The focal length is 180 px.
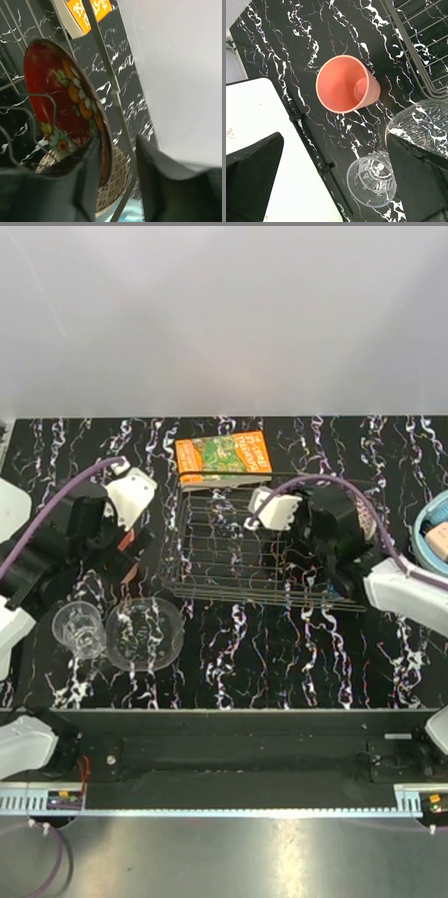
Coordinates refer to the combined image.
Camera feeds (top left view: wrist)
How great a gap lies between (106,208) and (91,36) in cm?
30.7

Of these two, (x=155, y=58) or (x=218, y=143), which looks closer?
(x=155, y=58)

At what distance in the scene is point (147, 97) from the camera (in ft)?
1.861

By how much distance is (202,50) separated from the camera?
16.07 inches

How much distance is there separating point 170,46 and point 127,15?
0.129 meters

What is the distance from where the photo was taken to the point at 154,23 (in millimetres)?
428

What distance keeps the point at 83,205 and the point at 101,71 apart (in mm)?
340

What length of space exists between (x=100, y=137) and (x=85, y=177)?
0.057 metres

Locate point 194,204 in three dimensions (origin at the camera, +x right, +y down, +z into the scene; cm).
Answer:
(1.7, 1.9, 3.6)

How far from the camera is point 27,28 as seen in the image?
0.254 meters

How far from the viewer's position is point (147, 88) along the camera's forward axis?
0.546 meters

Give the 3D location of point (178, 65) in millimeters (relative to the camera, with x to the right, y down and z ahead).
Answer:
(173, -116, 459)

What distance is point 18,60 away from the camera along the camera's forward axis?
24.4cm

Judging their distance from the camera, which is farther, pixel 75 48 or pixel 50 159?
pixel 75 48

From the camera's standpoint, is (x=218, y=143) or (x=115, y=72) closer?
(x=115, y=72)

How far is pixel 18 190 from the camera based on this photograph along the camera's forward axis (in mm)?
34

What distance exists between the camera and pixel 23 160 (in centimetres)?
25.0

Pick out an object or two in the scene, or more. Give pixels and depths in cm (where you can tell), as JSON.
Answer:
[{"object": "rack", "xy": [104, 60]}, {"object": "red floral plate", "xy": [56, 92]}, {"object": "brownish patterned bowl", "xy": [120, 178], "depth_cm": 21.1}]
